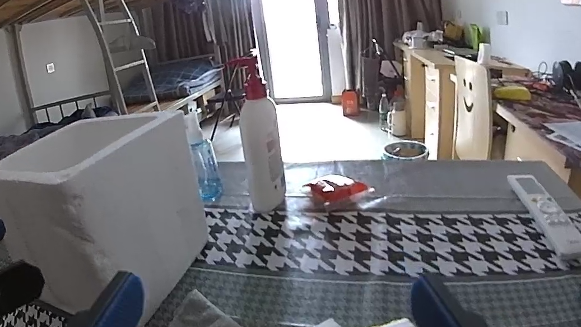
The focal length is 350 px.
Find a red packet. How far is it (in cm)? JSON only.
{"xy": [338, 190], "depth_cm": 43.3}
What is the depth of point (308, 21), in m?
3.665
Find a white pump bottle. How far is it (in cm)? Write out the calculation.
Position in the image: (262, 145)
Opposite edges: (247, 57), (272, 209)
Apparent size = √((272 − 247)² + (209 − 57)²) = 154 px
Physical size ≈ 19.7 cm
Distance = focal length × physical size / apparent size = 350 × 19.7 / 154 = 44.8 cm
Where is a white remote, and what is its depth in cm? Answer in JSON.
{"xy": [548, 215], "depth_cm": 31.7}
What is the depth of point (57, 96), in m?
2.545
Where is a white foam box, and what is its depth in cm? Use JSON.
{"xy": [97, 207], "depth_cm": 23.2}
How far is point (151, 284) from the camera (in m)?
0.296
